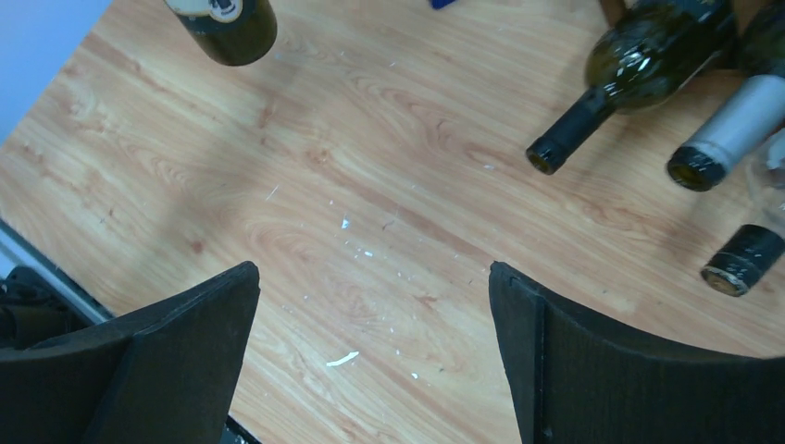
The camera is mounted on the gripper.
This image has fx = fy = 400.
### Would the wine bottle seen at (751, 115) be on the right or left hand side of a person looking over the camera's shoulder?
right

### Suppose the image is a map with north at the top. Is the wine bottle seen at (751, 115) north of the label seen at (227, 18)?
no

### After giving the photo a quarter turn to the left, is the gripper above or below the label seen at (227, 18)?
above

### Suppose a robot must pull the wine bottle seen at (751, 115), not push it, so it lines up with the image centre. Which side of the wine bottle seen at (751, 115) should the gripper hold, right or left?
left

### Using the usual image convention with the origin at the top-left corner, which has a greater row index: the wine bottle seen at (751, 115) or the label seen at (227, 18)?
the wine bottle

